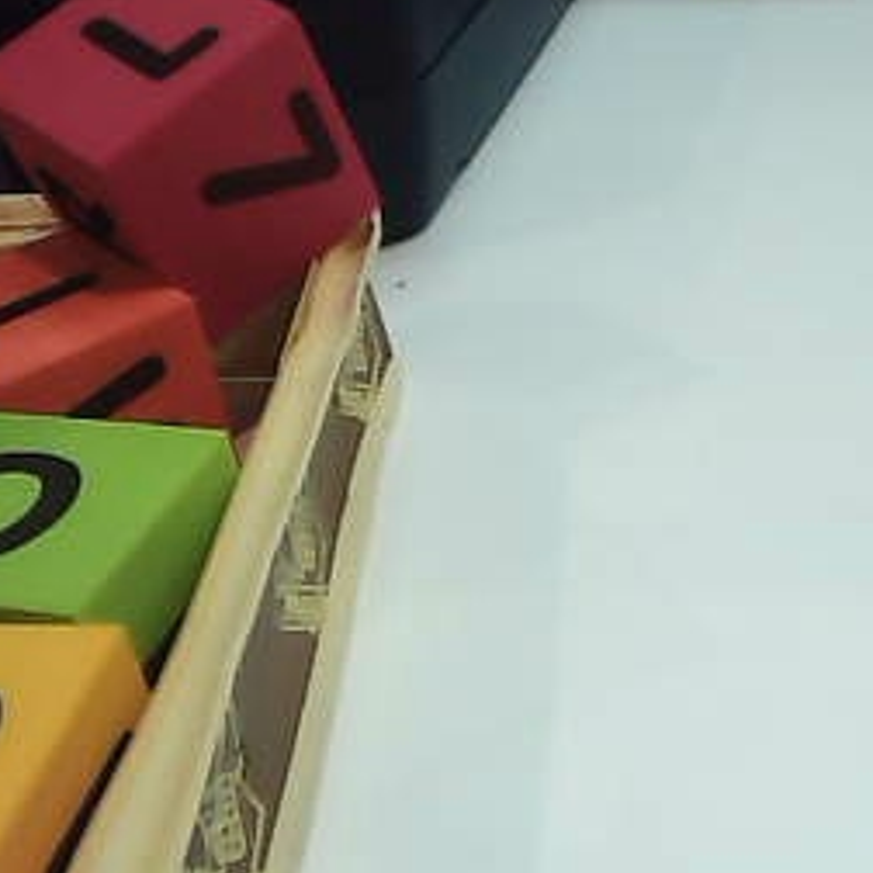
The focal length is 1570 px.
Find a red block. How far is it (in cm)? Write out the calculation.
Pixel: (168, 109)
Edges: (73, 221), (306, 47)
Size in pixels = √((306 − 73)² + (221 − 47)²) = 291 px
Physical size ≈ 6.0 cm
Depth = focal length × physical size / size in pixels = 1570 × 6.0 / 291 = 32.4 cm
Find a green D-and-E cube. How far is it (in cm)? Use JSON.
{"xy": [36, 517], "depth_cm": 25.4}
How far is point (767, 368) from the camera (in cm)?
38.4
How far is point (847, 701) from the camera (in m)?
0.291
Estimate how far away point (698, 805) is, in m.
0.272
